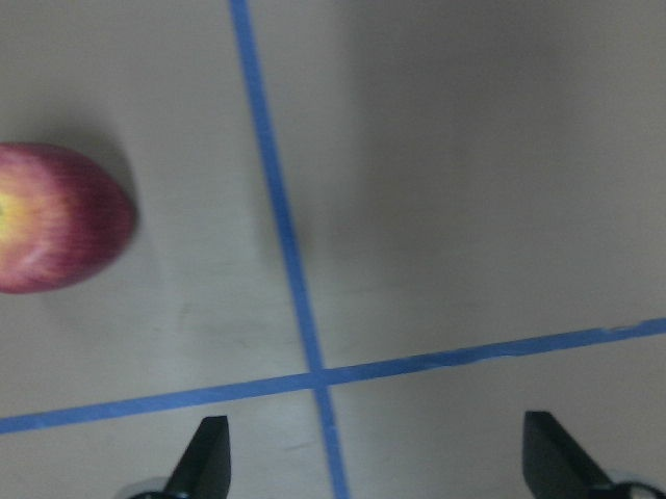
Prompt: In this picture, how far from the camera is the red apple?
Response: About 21.1 centimetres

